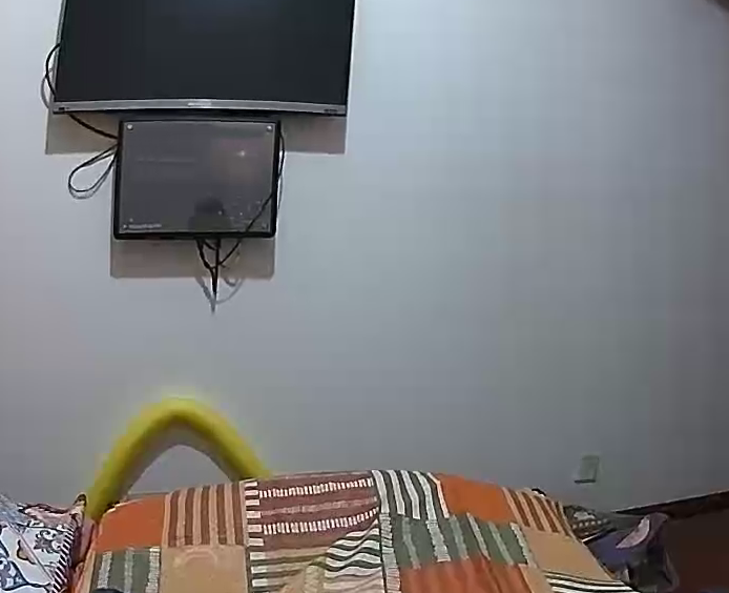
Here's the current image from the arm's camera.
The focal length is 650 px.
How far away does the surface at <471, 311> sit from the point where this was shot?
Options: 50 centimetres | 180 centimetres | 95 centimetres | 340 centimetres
180 centimetres
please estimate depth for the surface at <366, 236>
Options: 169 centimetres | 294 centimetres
169 centimetres
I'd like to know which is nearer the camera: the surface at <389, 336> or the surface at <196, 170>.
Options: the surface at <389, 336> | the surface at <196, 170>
the surface at <196, 170>
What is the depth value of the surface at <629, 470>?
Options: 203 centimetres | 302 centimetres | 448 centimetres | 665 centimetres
203 centimetres
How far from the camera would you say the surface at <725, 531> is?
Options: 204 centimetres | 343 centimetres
204 centimetres
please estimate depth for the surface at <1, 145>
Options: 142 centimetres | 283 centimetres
142 centimetres
